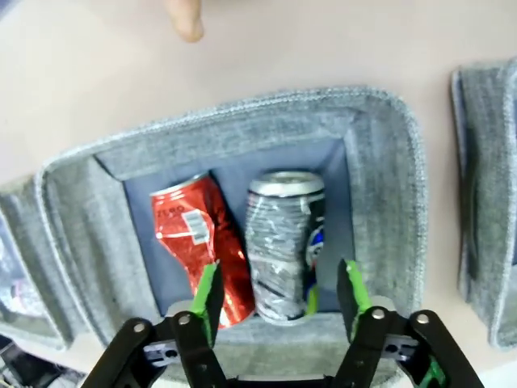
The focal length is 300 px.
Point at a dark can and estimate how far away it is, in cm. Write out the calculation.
Position in the image: (282, 234)
Edges: (246, 246), (320, 249)
Apparent size = √((320 - 246)² + (249 - 246)²) = 74 px
Actual size ≈ 5.1 cm
Distance from the camera = focal length × actual size / apparent size = 300 × 5.1 / 74 = 20.7 cm
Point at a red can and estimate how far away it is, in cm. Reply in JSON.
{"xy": [195, 239], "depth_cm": 22.1}
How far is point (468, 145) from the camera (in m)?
0.189
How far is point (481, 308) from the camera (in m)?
0.187
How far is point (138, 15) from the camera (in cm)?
22.8
